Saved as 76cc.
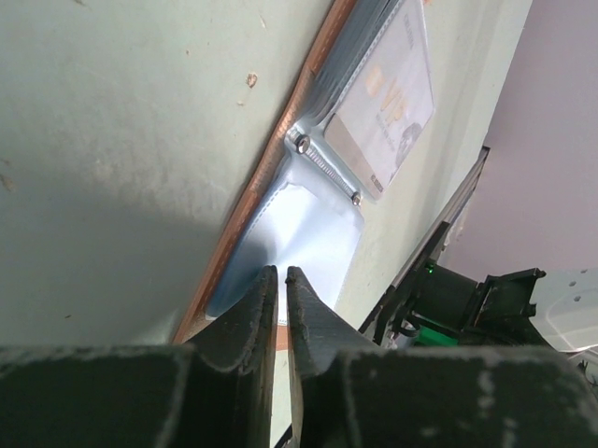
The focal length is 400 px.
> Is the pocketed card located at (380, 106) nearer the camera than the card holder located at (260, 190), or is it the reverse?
The card holder.
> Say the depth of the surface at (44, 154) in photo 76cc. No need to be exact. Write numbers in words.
Three inches.
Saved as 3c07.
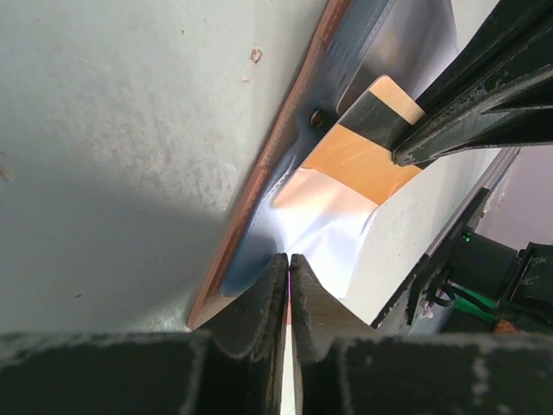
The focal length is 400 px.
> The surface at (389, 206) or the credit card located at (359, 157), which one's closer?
The credit card located at (359, 157).
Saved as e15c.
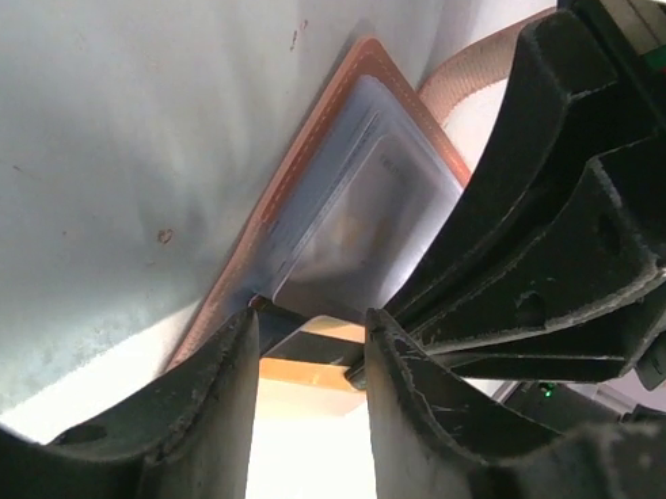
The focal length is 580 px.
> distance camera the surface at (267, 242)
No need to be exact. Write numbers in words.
Six inches.
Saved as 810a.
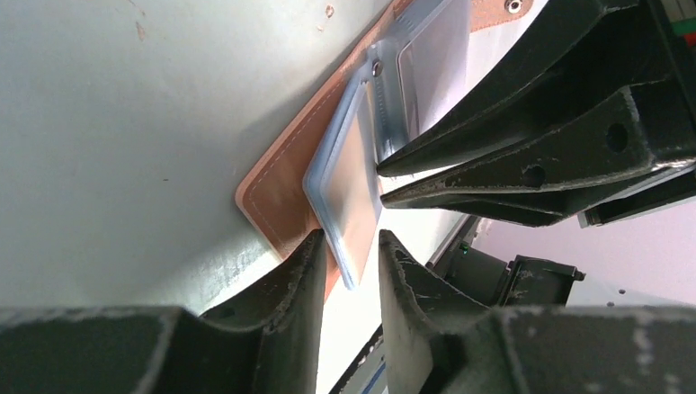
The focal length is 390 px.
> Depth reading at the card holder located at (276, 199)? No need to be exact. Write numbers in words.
Five inches.
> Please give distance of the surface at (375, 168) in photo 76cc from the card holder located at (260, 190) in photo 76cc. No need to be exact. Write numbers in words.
Three inches.
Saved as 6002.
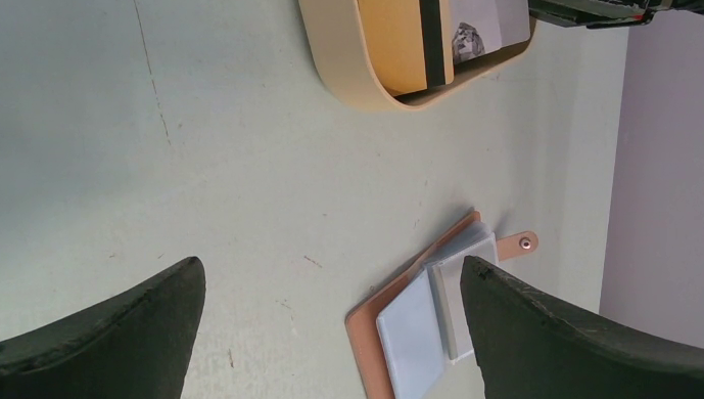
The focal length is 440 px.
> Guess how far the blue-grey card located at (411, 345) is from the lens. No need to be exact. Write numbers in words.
Twelve inches.
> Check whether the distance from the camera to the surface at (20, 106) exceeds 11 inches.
No.
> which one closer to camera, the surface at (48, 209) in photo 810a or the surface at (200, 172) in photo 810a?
The surface at (48, 209) in photo 810a.
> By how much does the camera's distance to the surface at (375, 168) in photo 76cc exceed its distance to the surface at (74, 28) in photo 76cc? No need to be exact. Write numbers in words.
Four inches.
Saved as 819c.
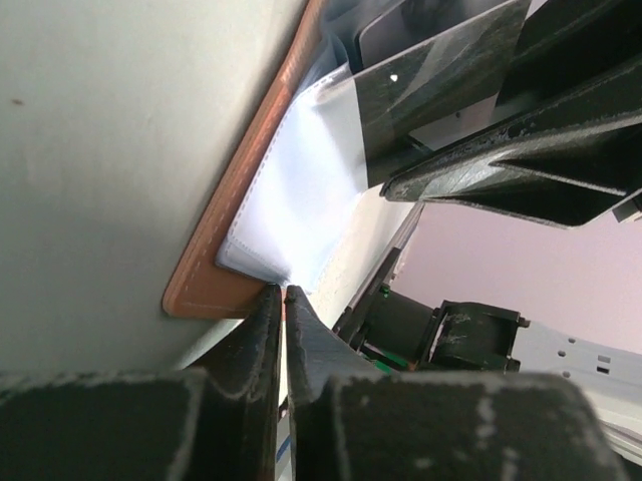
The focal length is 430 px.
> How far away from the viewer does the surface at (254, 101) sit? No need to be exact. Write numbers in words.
Four inches.
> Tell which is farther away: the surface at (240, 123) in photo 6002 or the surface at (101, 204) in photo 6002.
The surface at (240, 123) in photo 6002.
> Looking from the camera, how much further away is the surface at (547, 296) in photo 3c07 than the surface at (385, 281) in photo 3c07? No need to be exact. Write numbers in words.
Two inches.
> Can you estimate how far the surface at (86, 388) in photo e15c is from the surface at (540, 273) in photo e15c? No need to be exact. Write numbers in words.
Four inches.
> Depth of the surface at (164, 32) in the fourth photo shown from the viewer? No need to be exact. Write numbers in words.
Three inches.
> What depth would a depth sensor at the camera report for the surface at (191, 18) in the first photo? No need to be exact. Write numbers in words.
Three inches.
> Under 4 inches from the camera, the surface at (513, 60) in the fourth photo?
No.
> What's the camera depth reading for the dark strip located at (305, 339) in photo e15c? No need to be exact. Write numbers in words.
Six inches.
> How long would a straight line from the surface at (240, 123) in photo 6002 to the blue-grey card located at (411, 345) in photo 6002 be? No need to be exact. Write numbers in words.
Eight inches.
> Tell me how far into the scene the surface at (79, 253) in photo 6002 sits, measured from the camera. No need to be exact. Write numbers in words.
Six inches.
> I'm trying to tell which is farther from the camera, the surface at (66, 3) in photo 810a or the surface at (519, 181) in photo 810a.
The surface at (519, 181) in photo 810a.
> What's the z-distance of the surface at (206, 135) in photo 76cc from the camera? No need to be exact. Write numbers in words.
Four inches.
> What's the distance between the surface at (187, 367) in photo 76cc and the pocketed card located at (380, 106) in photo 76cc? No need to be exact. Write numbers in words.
Five inches.
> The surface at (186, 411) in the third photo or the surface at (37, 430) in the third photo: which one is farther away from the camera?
The surface at (37, 430) in the third photo.
